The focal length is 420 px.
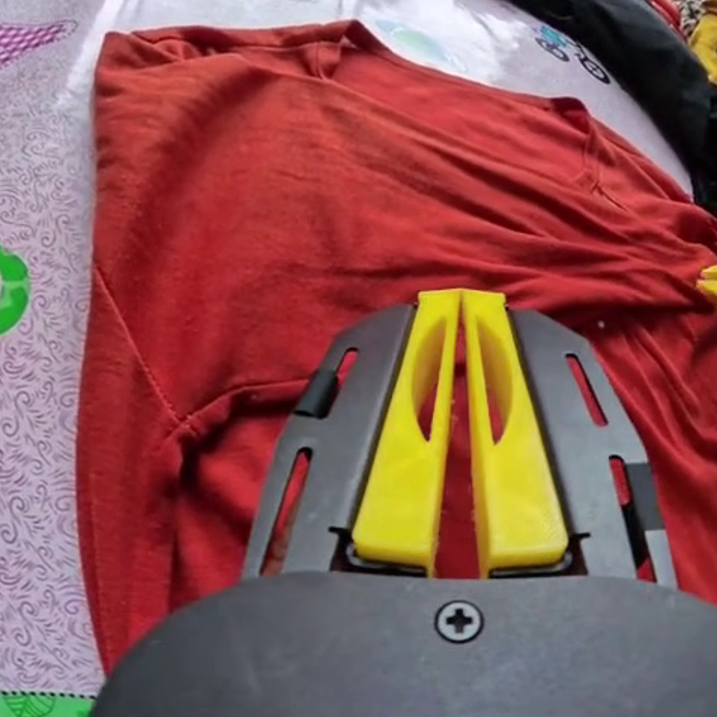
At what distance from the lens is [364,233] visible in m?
0.256

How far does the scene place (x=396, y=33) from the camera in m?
0.371

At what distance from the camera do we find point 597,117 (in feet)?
1.484

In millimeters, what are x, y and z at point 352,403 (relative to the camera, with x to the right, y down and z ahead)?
(-1, 9, 90)

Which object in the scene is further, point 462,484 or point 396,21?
point 396,21

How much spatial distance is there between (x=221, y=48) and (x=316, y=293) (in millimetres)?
230

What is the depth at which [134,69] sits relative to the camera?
0.226 m

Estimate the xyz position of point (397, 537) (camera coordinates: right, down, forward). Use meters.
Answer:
(0.006, 0.030, 0.068)

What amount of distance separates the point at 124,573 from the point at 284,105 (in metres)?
0.293

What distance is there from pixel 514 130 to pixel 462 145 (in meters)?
0.103

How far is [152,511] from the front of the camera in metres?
0.177

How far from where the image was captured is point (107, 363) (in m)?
0.184

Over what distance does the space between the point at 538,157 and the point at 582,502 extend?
0.400m

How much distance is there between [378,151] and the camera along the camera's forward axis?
0.280m

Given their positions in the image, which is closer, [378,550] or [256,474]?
[378,550]

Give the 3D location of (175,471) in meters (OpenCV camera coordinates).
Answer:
(-0.084, 0.052, 0.184)

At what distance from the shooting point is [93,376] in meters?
0.180

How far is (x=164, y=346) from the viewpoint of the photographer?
0.657 feet

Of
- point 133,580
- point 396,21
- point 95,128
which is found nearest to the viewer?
point 133,580

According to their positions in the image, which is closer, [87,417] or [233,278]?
[87,417]

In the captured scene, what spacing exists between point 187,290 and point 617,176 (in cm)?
46.6

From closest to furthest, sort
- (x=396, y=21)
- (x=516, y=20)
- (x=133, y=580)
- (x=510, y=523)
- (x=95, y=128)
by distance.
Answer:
(x=510, y=523) → (x=133, y=580) → (x=95, y=128) → (x=396, y=21) → (x=516, y=20)

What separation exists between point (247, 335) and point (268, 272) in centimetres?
3.8
